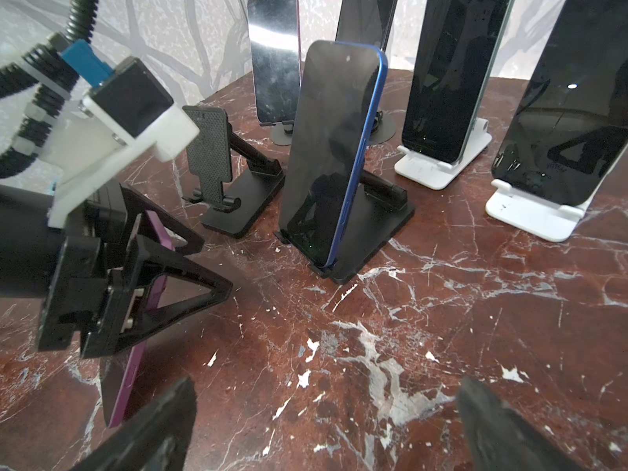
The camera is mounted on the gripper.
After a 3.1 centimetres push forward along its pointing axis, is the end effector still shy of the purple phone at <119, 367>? Yes.
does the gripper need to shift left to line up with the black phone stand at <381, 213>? No.
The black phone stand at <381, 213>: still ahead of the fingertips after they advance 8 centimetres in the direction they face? Yes.
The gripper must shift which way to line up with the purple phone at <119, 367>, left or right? Left.
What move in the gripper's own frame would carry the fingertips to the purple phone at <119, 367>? 15.2 centimetres left, 7.9 centimetres down, 7.1 centimetres forward.
